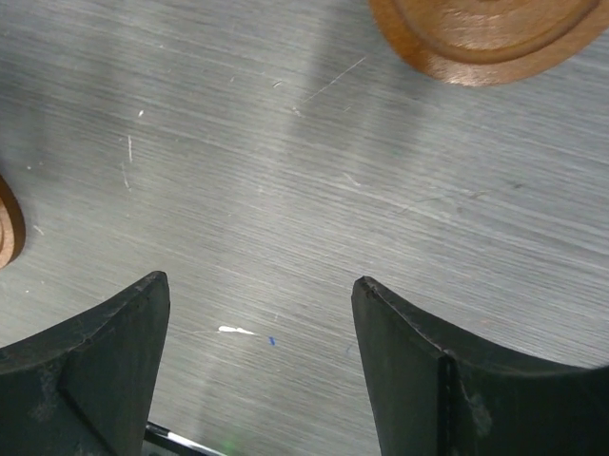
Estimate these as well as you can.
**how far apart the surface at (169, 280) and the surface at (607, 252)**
About 0.268 metres, straight-line.

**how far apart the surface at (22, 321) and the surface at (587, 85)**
About 0.437 metres, straight-line.

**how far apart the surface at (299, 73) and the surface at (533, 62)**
About 0.106 metres, straight-line.

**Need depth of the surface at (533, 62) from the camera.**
The depth is 0.186 metres.

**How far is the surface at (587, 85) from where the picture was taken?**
It's about 0.197 metres away.

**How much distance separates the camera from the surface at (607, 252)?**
Roughly 0.230 metres from the viewpoint.

